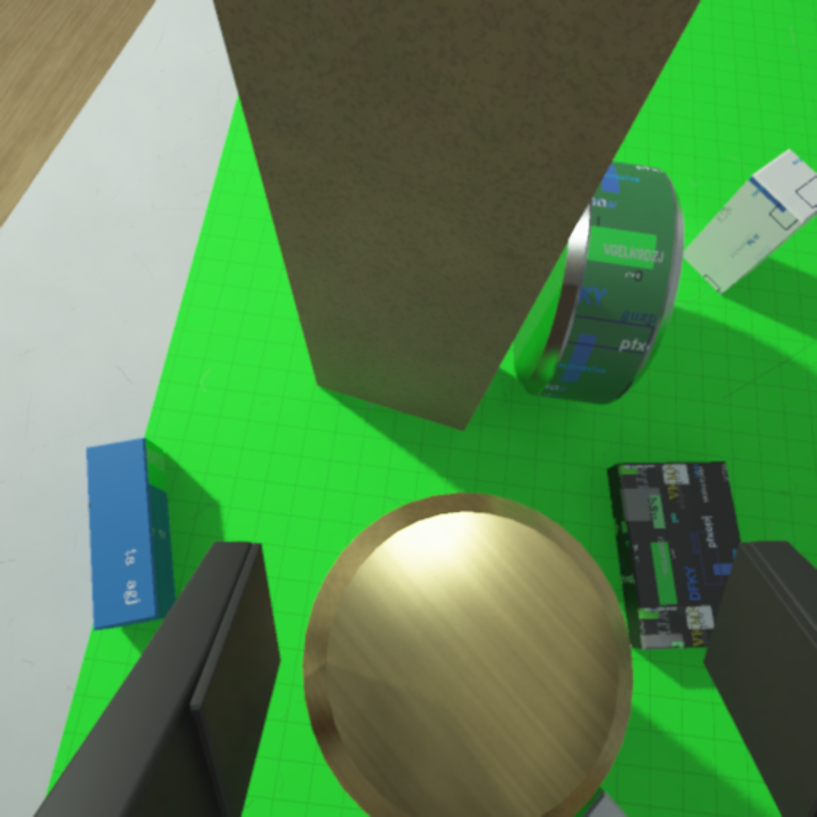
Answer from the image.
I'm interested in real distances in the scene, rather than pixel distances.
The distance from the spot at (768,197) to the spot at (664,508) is 0.123 m.
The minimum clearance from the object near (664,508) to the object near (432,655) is 0.053 m.
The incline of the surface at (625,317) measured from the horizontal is 44 degrees.
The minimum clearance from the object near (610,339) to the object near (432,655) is 0.061 m.
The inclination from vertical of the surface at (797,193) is 90 degrees.
